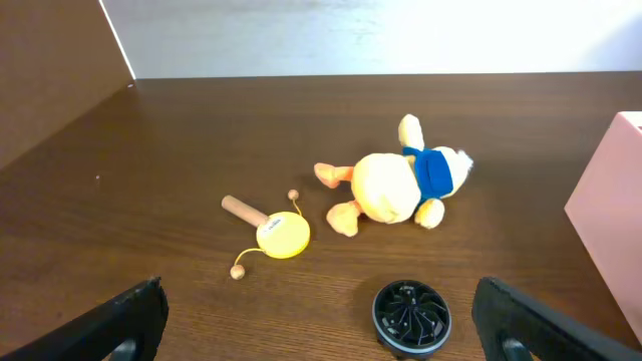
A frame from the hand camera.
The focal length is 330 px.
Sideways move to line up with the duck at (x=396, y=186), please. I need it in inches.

right: 2.5 inches

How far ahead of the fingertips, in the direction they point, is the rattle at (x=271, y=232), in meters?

0.181 meters

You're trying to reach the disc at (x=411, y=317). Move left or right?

right

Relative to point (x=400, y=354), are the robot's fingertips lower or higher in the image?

higher

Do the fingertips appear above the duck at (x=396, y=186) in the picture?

no

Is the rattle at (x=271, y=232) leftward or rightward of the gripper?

left

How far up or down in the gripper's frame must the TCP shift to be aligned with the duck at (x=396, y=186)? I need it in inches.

down: 2.2 inches

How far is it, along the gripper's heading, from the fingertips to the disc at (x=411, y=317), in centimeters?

8.4 centimeters

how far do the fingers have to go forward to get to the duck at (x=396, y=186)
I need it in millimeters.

181 millimeters

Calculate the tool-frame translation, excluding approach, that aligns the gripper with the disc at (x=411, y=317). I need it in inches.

right: 2.4 inches and down: 4.1 inches

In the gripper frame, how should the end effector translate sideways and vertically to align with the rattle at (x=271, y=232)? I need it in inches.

left: 1.9 inches and down: 4.1 inches

